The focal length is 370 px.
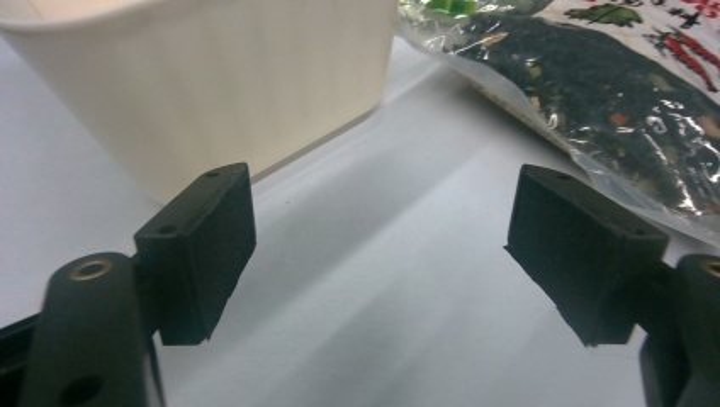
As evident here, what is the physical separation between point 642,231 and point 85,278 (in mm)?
106

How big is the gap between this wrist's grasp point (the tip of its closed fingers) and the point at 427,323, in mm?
55

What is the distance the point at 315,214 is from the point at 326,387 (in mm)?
69

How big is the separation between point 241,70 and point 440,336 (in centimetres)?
11.3

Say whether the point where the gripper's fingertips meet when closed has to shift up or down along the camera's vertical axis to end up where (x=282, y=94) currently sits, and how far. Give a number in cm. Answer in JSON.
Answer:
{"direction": "up", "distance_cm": 3.8}

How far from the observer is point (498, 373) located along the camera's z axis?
0.394 ft

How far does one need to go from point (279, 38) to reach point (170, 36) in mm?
36

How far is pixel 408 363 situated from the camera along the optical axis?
121 millimetres

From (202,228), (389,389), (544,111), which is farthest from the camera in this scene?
(544,111)

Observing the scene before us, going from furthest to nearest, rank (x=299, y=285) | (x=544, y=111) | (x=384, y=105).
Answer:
(x=384, y=105), (x=544, y=111), (x=299, y=285)

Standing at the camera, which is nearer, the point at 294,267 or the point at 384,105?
the point at 294,267

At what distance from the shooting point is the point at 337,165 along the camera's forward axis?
0.583 ft

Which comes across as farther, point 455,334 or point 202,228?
point 455,334

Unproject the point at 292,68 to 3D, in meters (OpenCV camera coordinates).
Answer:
(-0.025, -0.051, 0.138)

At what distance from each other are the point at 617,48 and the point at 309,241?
0.176 m

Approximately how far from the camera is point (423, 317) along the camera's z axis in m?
0.131

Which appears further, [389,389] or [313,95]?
[313,95]

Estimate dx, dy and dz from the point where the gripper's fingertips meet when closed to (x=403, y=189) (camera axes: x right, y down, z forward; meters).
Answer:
(0.015, -0.002, 0.062)

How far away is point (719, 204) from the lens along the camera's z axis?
0.476 ft

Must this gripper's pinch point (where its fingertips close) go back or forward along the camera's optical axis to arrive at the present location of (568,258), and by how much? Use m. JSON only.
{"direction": "back", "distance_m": 0.022}

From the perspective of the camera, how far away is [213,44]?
0.362 feet

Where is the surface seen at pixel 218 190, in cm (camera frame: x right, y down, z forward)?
(-3.4, -0.3, 8.8)

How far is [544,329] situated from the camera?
0.129 m

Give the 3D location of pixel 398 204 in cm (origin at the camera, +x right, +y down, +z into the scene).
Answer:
(1.7, 0.0, 16.4)

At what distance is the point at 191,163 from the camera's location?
0.137m

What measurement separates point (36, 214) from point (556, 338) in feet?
0.711

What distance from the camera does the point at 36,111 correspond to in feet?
0.668
